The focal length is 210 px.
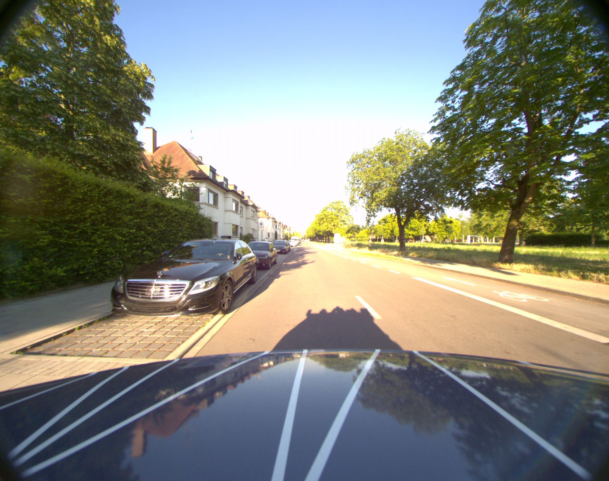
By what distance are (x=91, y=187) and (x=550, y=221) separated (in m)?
45.8

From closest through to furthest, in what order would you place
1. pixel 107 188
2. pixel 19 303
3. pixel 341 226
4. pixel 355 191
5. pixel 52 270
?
pixel 19 303 < pixel 52 270 < pixel 107 188 < pixel 355 191 < pixel 341 226

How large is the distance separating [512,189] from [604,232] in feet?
125

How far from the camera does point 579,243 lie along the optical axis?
30953 mm

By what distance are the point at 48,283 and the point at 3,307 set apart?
0.72 m

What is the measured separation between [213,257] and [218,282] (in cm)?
322

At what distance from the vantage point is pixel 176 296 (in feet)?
11.5

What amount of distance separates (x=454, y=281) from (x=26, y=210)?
1157 cm

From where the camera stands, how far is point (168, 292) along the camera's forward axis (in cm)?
345

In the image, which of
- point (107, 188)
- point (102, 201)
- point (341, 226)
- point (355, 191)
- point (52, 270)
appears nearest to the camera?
point (52, 270)

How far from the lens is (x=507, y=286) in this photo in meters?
6.51

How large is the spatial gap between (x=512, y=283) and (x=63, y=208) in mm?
12289

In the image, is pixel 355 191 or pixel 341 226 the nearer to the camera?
pixel 355 191

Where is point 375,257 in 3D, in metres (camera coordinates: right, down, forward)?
(5.36, 1.09, 16.43)

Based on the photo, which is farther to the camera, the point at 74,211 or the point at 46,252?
the point at 74,211

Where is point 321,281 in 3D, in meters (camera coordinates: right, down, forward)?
(0.59, 1.49, 8.29)

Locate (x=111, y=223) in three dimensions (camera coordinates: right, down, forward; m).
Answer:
(-5.74, -0.58, 6.33)

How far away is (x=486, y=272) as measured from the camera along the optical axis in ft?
28.6

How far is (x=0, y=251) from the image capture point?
13.6ft

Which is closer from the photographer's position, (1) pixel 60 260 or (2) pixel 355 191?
(1) pixel 60 260

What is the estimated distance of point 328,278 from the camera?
29.2 ft

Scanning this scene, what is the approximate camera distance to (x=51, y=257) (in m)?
4.81

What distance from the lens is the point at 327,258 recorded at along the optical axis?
17360 millimetres
